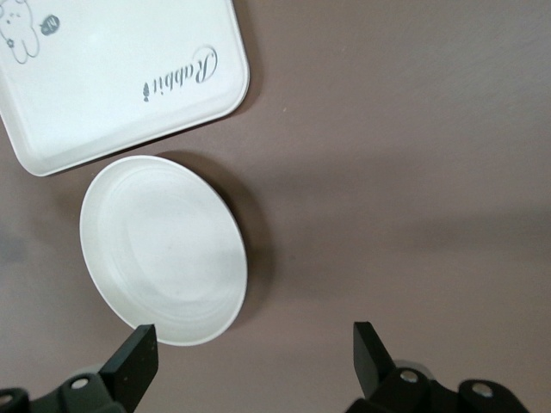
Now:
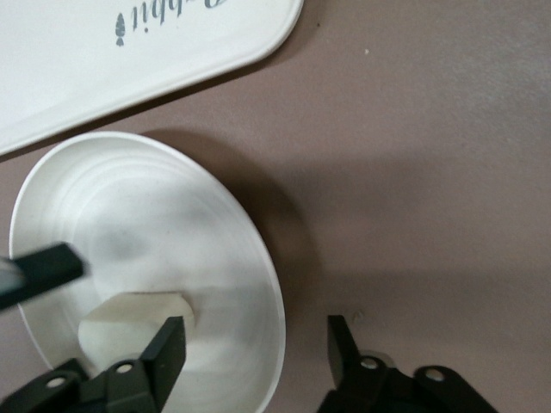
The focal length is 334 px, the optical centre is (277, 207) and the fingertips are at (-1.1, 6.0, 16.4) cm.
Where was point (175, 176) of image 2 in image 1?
[181, 179]
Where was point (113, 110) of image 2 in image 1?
[142, 141]
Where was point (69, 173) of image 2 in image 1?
[115, 179]
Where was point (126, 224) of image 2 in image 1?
[151, 211]
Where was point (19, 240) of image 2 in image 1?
[85, 224]
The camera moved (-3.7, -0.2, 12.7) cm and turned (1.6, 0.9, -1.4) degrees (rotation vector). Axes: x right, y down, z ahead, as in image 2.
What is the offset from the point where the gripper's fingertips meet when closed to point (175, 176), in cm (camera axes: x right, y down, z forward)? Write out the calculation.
In image 1: (181, 179)
Lens distortion: small, but there's too little parallax to triangulate reliably
Estimated depth ≈ 19.1 cm
Right of the camera = (x - centre x) * depth / focal length = (175 - 277) * 19.1 / 334 = -5.8 cm
Down from the camera = (y - centre y) * depth / focal length = (176 - 207) * 19.1 / 334 = -1.8 cm
From the fingertips = (right, down, depth) - fingertips = (-5.8, -1.8, 19.1) - (-1.1, 6.0, 16.4) = (-4.7, -7.8, 2.7) cm
If I closed now, would that point be between the fingertips? no
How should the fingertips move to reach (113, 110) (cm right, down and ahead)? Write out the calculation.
In image 1: (142, 141)
Lens distortion: small
Corrected for the turn = (142, 141) rotated by (-1.6, -0.9, 1.4) degrees = (138, 147)
Shift in y = 147 - 110 = 37 px
Pixels from centre = 147 - 207 = -60 px
Depth = (focal length * move down - pixels from centre * move ahead) / shift = (334 * (-0.2) - (-60) * 12.7) / 37 = (-66.8 - (-762)) / 37 = 695.2 / 37 = 18.8 cm
Right of the camera = (x - centre x) * depth / focal length = (113 - 277) * 18.8 / 334 = -9.2 cm
Down from the camera = (y - centre y) * depth / focal length = (110 - 207) * 18.8 / 334 = -5.5 cm
From the fingertips = (right, down, depth) - fingertips = (-9.2, -5.5, 18.8) - (-1.1, 6.0, 16.4) = (-8.1, -11.5, 2.4) cm
If I closed now, would that point be between the fingertips? no
